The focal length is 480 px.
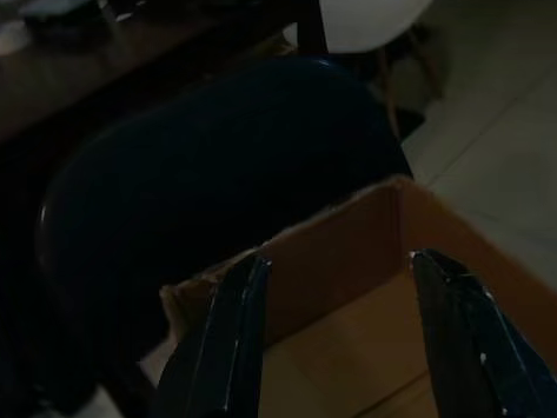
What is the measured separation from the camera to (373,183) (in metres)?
0.575

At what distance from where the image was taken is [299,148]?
1.782 feet

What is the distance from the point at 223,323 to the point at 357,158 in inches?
19.63

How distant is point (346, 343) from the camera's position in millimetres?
600

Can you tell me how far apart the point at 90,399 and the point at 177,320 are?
2.455 feet

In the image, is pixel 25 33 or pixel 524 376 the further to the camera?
pixel 25 33

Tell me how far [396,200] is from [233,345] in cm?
52.2

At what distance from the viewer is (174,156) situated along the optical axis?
504 mm

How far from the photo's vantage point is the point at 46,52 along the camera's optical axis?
32.71 inches

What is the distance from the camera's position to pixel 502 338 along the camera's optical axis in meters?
0.074

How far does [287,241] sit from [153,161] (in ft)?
0.544

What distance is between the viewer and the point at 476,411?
72 millimetres

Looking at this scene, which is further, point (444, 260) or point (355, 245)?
point (355, 245)

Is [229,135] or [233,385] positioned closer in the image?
[233,385]

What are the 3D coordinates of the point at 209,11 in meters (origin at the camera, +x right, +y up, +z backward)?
(-0.115, 0.331, -0.805)

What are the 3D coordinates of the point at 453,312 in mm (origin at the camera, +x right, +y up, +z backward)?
(30, -18, -83)

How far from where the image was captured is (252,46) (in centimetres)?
81.6

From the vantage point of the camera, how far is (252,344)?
86mm

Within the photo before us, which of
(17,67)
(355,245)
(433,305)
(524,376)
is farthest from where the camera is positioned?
(17,67)

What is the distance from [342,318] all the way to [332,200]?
16.2cm

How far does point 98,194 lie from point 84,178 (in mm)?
21

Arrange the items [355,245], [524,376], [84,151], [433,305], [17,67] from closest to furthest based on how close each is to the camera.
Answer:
[524,376]
[433,305]
[84,151]
[355,245]
[17,67]

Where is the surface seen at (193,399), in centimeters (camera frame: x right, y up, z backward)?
(-1.2, -2.6, -6.9)
